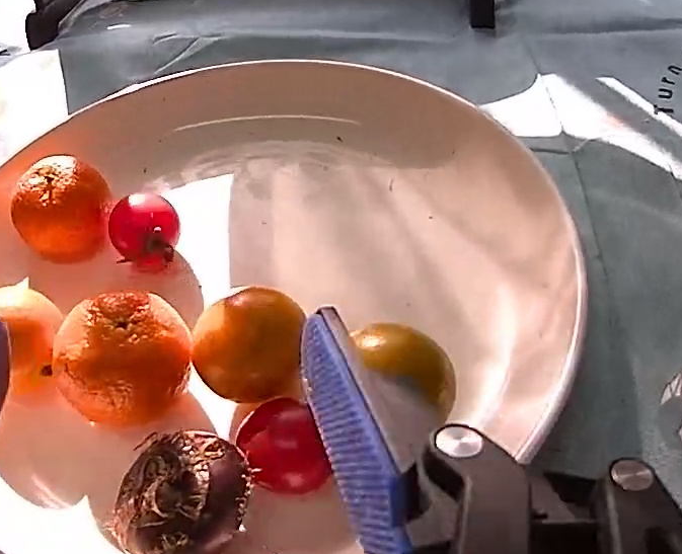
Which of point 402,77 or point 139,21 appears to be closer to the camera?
point 402,77

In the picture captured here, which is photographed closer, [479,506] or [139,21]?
[479,506]

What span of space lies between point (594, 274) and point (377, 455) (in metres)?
0.17

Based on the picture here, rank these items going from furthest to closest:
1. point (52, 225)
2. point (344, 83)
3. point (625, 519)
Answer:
point (344, 83) → point (52, 225) → point (625, 519)

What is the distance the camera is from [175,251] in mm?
254

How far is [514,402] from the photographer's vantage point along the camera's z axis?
0.19 metres

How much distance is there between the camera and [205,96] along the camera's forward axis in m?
0.30

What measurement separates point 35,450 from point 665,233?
0.826 feet

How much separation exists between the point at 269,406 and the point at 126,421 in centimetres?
4.6

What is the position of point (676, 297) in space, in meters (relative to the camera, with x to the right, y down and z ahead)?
(0.130, 0.013, 0.216)

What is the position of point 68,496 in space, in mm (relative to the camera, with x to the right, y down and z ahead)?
(-82, 75, 181)

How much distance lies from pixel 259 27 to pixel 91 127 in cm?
15.3

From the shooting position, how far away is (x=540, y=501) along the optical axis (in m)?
0.08

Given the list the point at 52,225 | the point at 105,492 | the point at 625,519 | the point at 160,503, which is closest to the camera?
the point at 625,519

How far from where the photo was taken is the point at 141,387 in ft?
0.59

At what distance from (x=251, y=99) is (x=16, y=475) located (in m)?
0.20

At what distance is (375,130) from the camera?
28.6 cm

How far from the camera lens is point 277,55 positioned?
35.9cm

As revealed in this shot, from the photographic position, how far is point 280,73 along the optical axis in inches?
11.67

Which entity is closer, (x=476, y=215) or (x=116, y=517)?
(x=116, y=517)

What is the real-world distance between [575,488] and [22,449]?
0.18 m

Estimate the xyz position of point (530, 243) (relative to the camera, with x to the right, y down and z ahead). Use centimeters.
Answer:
(7.2, -1.0, 22.8)

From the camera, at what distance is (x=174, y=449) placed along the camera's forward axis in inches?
6.46
